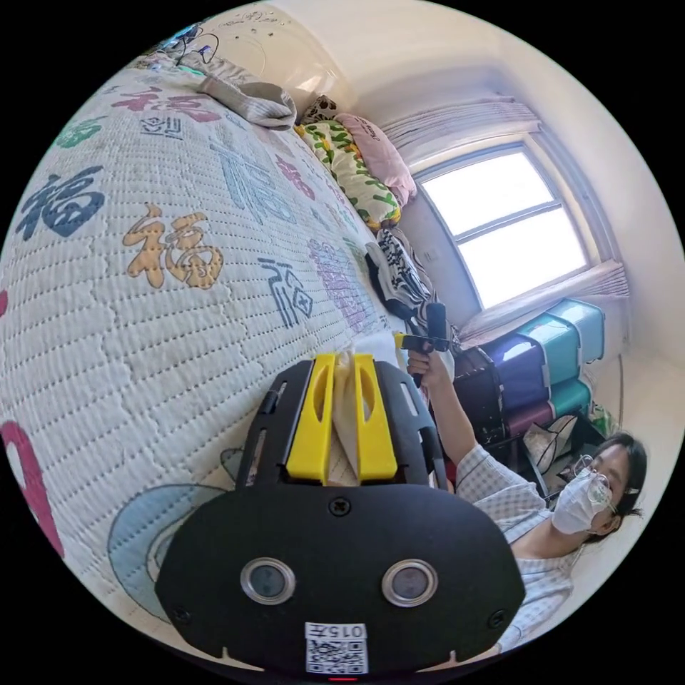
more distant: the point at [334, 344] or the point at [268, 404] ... the point at [334, 344]
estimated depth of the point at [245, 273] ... 134 millimetres
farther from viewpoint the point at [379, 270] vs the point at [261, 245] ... the point at [379, 270]
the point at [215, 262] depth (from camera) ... 112 millimetres
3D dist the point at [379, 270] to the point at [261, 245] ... 400 millimetres
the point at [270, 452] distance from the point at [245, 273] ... 127 millimetres
